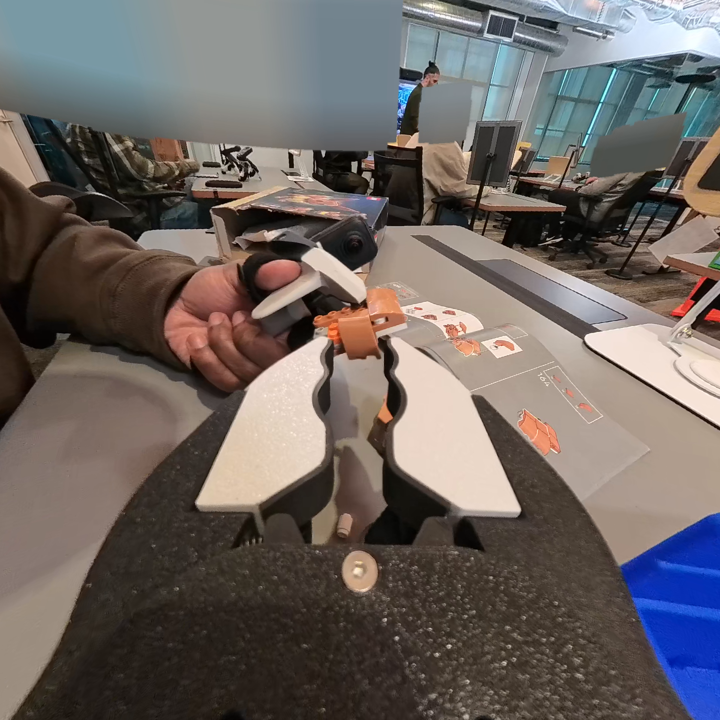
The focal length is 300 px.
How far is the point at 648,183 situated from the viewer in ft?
9.237

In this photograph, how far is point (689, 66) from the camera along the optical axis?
481.2cm

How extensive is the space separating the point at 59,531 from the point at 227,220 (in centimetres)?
48.3

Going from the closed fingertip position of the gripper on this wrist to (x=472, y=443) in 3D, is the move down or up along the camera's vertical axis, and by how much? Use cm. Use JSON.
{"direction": "down", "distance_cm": 3.0}

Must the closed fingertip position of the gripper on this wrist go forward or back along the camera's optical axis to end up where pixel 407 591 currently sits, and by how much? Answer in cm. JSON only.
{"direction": "back", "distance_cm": 9.7}

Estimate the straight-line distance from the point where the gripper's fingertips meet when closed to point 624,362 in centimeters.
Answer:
35.2

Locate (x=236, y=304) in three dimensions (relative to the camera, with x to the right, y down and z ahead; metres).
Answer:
(-0.093, -0.042, 0.227)

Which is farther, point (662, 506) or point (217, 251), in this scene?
point (217, 251)

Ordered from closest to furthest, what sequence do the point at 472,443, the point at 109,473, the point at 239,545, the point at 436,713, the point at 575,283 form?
the point at 436,713 → the point at 239,545 → the point at 472,443 → the point at 109,473 → the point at 575,283

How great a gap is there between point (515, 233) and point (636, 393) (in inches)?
98.41

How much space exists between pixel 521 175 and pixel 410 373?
5.461 m

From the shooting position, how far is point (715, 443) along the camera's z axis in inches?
9.98

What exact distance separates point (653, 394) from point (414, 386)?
1.122ft

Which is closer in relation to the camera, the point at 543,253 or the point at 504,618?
the point at 504,618

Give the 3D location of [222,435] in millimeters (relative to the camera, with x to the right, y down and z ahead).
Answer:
(-36, 20, 79)

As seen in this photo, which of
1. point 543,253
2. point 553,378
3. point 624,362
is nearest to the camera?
point 553,378

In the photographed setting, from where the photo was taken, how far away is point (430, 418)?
8.6cm

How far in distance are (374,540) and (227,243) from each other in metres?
0.481

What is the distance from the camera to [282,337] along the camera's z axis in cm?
22.8

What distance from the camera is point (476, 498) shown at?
0.066 m

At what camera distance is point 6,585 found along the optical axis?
14.5 centimetres

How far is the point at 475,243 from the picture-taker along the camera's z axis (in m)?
0.702

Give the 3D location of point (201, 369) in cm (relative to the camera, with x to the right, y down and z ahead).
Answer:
(-11.4, 0.7, 21.8)

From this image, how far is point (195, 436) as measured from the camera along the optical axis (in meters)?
0.078

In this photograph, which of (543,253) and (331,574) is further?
(543,253)

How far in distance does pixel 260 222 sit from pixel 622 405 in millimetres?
626

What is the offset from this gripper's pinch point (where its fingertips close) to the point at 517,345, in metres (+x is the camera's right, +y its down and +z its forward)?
(0.151, -0.006, 0.145)
